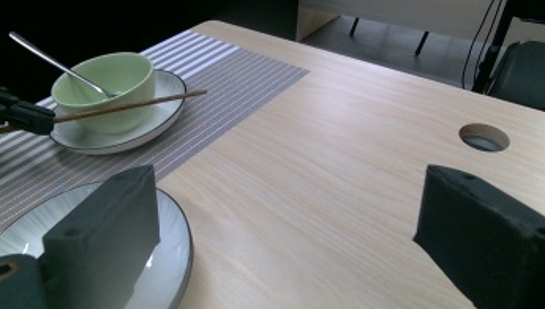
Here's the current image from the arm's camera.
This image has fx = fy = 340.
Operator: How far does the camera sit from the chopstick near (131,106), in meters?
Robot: 0.389 meters
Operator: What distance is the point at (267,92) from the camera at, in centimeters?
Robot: 49.2 centimeters
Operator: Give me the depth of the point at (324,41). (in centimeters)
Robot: 205.9 centimeters
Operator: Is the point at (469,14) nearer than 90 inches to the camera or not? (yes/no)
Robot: yes
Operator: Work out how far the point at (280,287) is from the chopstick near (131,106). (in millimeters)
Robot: 260 millimeters
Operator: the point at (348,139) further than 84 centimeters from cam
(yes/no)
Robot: no
